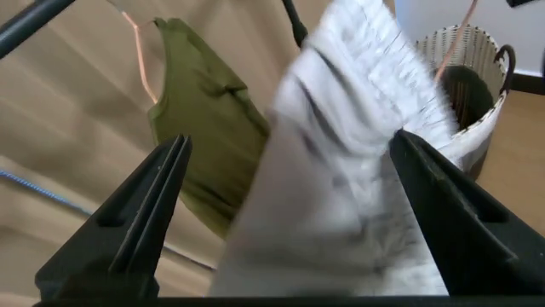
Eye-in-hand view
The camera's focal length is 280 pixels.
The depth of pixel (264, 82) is 32.2 inches.
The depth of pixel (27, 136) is 19.6 inches.
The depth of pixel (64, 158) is 21.7 inches.
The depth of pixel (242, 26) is 27.5 inches.
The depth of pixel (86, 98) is 21.3 inches.
